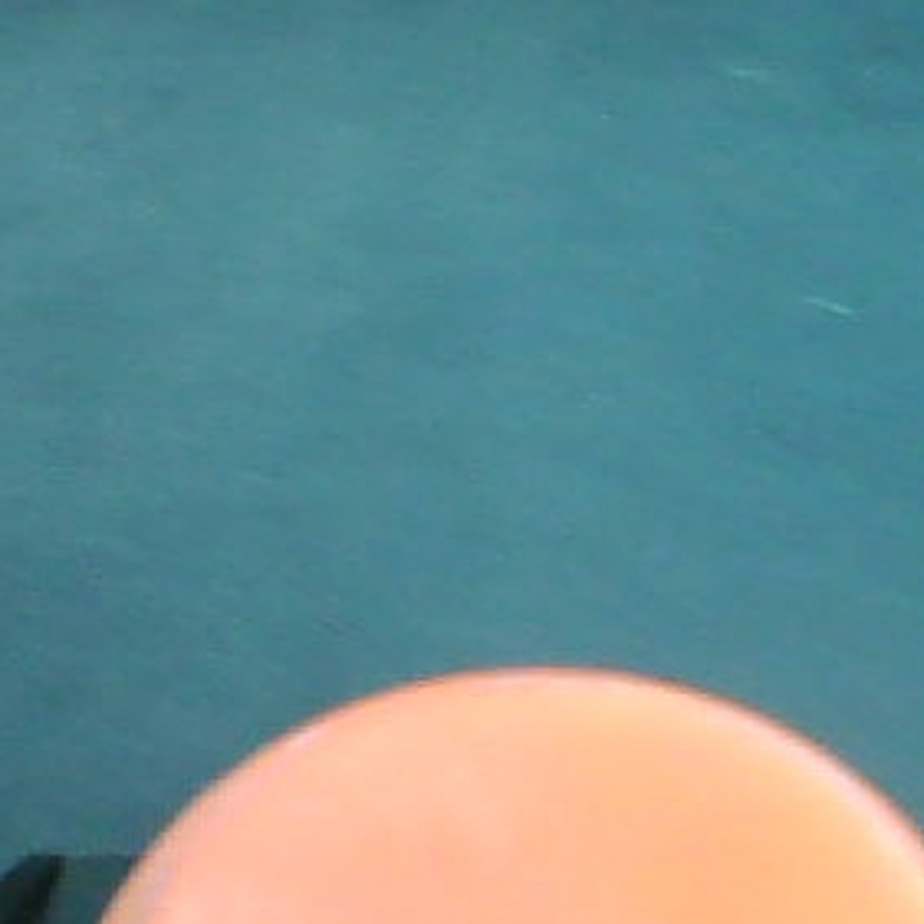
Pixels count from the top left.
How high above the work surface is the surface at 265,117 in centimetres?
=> 0.0
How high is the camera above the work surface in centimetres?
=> 32.5
